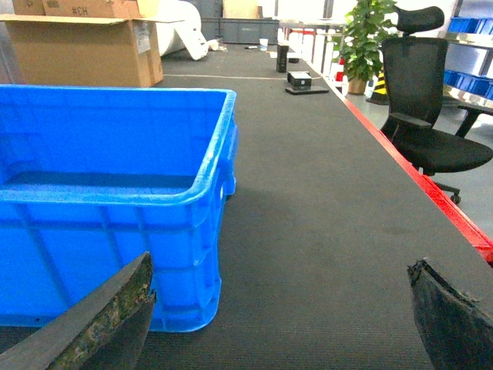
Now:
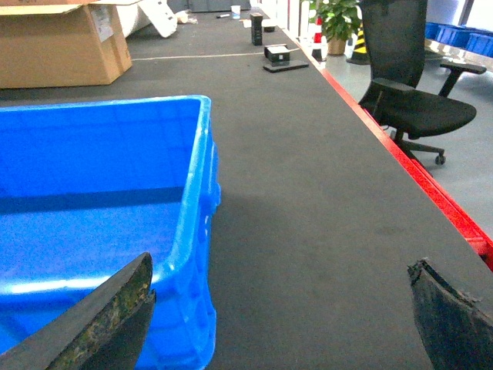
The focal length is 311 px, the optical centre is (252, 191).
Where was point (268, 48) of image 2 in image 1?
[291, 74]
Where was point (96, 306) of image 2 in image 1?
on the gripper
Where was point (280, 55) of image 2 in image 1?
[302, 81]
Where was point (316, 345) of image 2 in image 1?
[315, 319]
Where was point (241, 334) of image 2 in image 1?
[243, 302]
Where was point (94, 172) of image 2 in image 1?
[121, 153]
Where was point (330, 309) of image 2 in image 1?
[332, 290]
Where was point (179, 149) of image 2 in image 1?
[201, 137]
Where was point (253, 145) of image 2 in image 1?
[270, 151]
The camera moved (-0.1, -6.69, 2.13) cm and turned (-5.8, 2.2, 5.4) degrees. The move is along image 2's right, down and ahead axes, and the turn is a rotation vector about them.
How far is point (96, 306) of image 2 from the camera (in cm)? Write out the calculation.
Match in image 1: it moves with the camera, so can't triangulate
Depth by eye ~ 7.5 cm
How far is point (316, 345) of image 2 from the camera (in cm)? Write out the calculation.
Match in image 1: (315, 319)
Lens distortion: small
Corrected for the turn = (315, 319) rotated by (5.8, -2.2, -5.4) degrees = (311, 277)
Shift in y = 277 - 345 = -68 px
Pixels from centre = 277 - 191 = 86 px
Depth = (focal length * move down - pixels from centre * move ahead) / shift = (311 * (-6.69) - 86 * 2.13) / (-68) = (-2080.59 - 183.18) / (-68) = -2263.77 / (-68) = 33.3 cm
